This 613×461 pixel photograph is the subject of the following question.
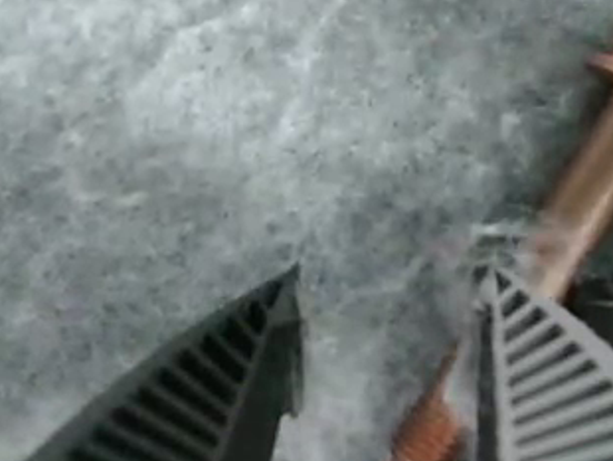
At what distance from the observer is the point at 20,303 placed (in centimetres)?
13.9

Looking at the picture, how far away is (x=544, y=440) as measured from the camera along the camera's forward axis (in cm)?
9.5

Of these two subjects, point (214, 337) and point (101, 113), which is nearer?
point (214, 337)

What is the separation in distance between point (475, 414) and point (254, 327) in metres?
0.036

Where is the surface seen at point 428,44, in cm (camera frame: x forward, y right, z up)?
(13.2, 1.8, 2.8)

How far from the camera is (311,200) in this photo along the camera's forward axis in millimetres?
135

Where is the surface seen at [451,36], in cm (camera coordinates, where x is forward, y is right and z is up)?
(13.2, 2.2, 2.9)

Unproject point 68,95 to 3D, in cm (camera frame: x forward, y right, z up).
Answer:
(13.6, -3.6, 2.0)

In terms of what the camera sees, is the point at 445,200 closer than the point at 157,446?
No

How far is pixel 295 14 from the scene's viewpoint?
5.22 inches

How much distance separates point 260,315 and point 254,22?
0.045 metres

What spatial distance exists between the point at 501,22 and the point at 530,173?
0.075 feet

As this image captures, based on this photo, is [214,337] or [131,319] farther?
[131,319]

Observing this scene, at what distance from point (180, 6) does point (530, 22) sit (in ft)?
0.173

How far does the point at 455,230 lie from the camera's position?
134 millimetres

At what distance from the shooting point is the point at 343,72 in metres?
0.133

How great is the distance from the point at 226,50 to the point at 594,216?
0.059 metres

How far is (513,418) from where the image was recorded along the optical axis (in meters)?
0.098

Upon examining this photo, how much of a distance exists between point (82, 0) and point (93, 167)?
0.083 feet

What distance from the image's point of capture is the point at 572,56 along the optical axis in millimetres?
131

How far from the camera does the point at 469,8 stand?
0.430 ft
